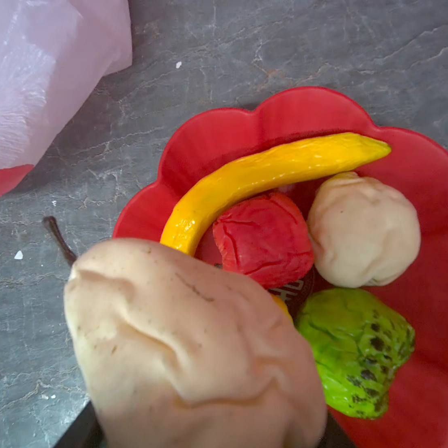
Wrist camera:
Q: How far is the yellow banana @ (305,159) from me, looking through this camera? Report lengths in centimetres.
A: The yellow banana @ (305,159) sits about 18.8 cm away.
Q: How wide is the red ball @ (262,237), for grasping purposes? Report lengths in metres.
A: I'd put it at 0.058 m.
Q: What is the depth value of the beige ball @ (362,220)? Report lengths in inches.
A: Around 6.6 in.
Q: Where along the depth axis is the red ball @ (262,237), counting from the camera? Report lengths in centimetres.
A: I'd estimate 17.5 cm.
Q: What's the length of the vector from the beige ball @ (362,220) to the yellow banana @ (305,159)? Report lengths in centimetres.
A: About 5.3 cm.
